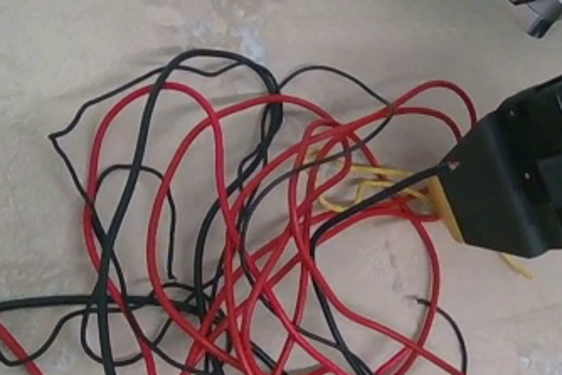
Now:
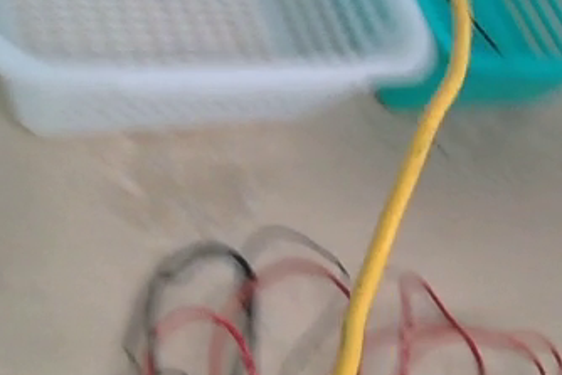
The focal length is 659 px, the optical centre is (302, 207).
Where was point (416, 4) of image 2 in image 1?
out of view
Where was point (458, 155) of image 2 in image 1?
out of view
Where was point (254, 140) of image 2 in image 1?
out of view
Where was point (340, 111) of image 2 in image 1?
out of view
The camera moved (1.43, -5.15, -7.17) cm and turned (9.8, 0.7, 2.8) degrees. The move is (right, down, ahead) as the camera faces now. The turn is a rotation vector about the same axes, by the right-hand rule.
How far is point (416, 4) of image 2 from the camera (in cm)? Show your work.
In image 1: out of view, so can't triangulate
Depth ≈ 41.0 cm
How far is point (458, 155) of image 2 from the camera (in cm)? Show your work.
In image 1: out of view, so can't triangulate
Depth ≈ 52.3 cm
